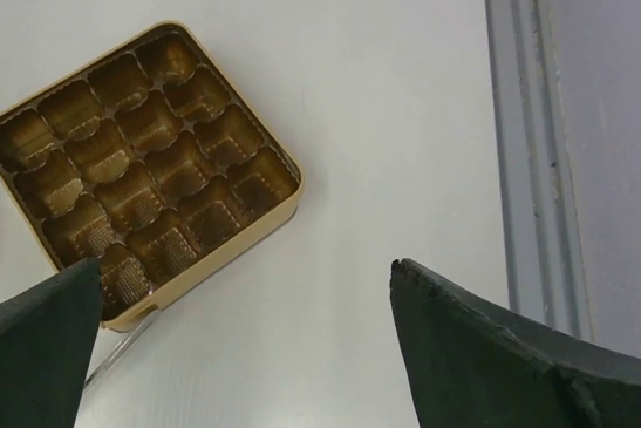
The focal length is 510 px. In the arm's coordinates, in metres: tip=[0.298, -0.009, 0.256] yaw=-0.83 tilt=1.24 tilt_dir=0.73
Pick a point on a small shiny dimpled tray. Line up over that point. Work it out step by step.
Small shiny dimpled tray: at (150, 175)
Where the gripper would land: (239, 345)
Error right in the image ≈ -0.067 m
Error up in the image ≈ 0.121 m
Image right, in the arm's axes = (cos(yaw), sin(yaw)) = (cos(-0.83), sin(-0.83)) = (0.675, -0.738)
Image up, in the arm's axes = (-sin(yaw), cos(yaw)) = (0.738, 0.675)
Move = error right × image right + error up × image up = -0.067 × (0.675, -0.738) + 0.121 × (0.738, 0.675) = (0.044, 0.131) m
New position = tip + move = (0.298, -0.009) + (0.044, 0.131) = (0.342, 0.122) m
Length of the move = √(0.044² + 0.131²) = 0.138 m
Lined up before moving (within 0.02 m)? 0.138 ≥ 0.02, so no
